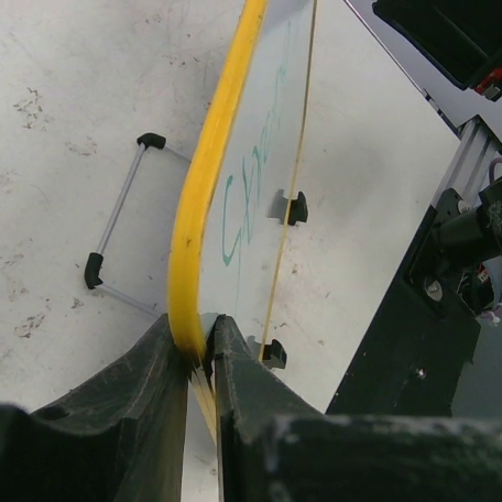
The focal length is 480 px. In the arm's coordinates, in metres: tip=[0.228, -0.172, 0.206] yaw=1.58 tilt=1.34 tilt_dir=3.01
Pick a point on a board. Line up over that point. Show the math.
Board: at (205, 286)
Going straight down, the gripper lands at: (52, 404)
Offset right in the picture ~ -0.016 m (as if seen from straight overhead; perspective puts the point's pixel right of the landing spot)
Offset up in the picture ~ -0.002 m
Picture right, in the arm's axes = (cos(yaw), sin(yaw)) = (cos(1.58), sin(1.58)) = (-0.009, 1.000)
Picture up, in the arm's axes = (-sin(yaw), cos(yaw)) = (-1.000, -0.009)
Move = offset right * picture right + offset up * picture up = -0.016 * (-0.009, 1.000) + (-0.002) * (-1.000, -0.009) = (0.002, -0.016) m
New position = tip + move = (0.228, -0.172) + (0.002, -0.016) = (0.230, -0.188) m
Length of the move = sqrt(0.002**2 + (-0.016)**2) = 0.016 m
Already lined up (within 0.02 m)? 0.016 < 0.02, so yes
